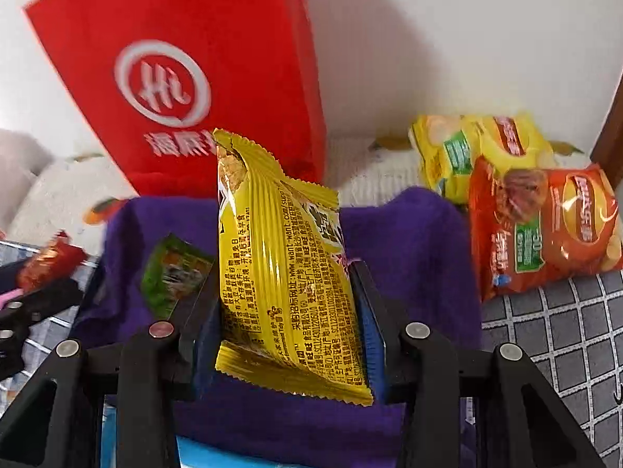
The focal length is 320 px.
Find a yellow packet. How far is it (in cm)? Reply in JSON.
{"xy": [290, 329], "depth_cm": 8.4}
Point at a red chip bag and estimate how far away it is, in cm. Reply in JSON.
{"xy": [540, 226], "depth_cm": 20.6}
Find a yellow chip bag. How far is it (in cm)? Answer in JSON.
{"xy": [450, 143], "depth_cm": 28.2}
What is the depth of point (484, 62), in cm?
30.3
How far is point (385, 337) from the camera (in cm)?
7.2
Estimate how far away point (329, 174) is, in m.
0.358
